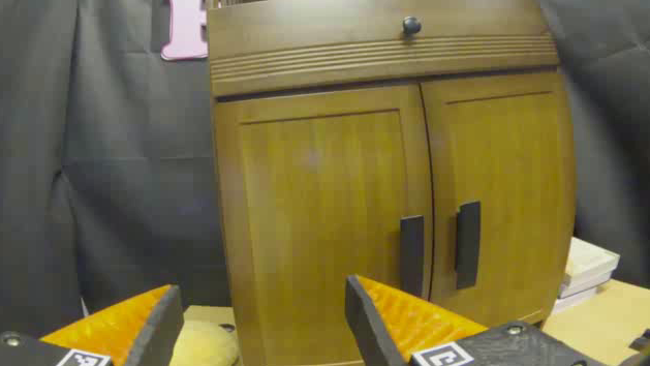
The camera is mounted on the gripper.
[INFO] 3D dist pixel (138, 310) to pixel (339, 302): 21 centimeters
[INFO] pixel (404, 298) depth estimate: 12 centimeters
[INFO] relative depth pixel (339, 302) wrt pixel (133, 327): 19 centimeters
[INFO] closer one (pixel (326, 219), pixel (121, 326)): pixel (121, 326)
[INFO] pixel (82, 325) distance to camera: 8 centimeters
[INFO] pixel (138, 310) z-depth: 10 centimeters
